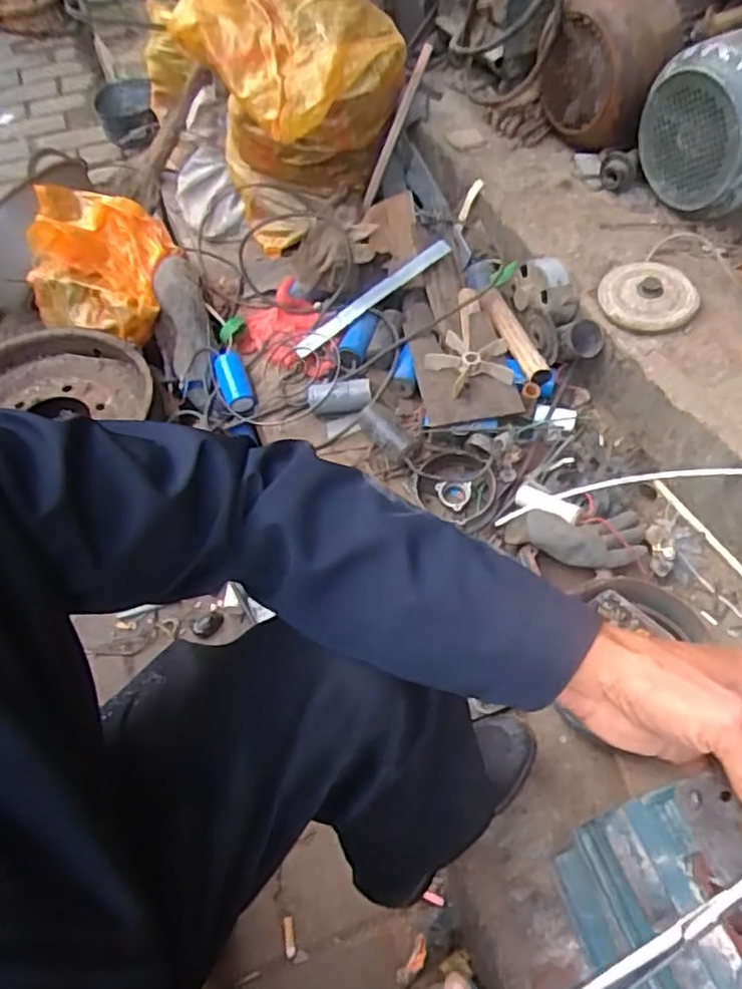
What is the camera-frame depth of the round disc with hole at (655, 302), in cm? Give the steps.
Opposite edges: (597, 297), (700, 297)
Real size across the view ~ 15.9 cm
Size in the image = 700 - 597 = 103 px
Focal length ~ 670 px
Depth = focal length * real size / size in the image = 670 * 15.9 / 103 = 103.4 cm
